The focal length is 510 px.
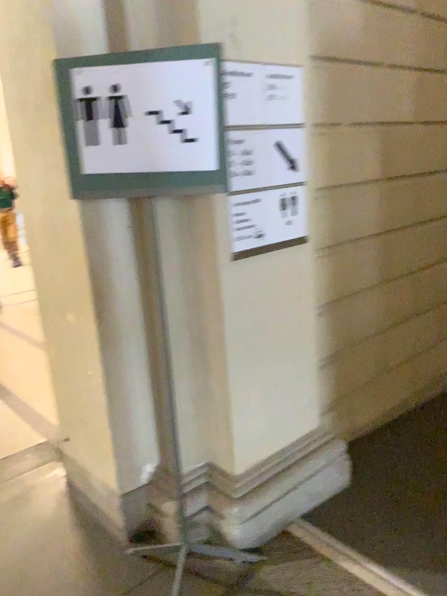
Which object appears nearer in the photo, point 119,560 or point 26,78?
point 26,78

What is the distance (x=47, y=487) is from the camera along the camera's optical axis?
253 cm

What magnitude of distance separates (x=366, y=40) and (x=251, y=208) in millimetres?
1220

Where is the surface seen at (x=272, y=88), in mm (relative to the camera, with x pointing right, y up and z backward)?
(181, 769, -1871)

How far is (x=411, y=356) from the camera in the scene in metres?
3.20

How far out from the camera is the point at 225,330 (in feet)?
6.21

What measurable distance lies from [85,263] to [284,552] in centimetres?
136

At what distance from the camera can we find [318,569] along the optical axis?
1904mm

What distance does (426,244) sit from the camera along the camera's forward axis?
10.3ft

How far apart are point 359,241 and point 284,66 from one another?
1063 mm

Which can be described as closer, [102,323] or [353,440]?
[102,323]

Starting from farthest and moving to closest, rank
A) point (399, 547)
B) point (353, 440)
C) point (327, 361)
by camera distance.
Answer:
point (353, 440) > point (327, 361) > point (399, 547)

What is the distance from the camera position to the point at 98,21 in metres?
1.72

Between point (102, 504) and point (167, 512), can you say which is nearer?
point (167, 512)

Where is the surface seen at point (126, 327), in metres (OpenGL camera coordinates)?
(-0.38, -0.12, -1.98)

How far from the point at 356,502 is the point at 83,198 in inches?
68.2

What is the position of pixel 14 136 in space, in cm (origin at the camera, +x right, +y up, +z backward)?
(-82, 63, -199)

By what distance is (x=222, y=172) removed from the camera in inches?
60.4

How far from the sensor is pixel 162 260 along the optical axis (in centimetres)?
190

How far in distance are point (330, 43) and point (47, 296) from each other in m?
1.68

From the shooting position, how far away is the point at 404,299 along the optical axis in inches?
120

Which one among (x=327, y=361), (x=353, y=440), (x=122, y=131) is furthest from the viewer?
(x=353, y=440)

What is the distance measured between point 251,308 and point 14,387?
2518 millimetres
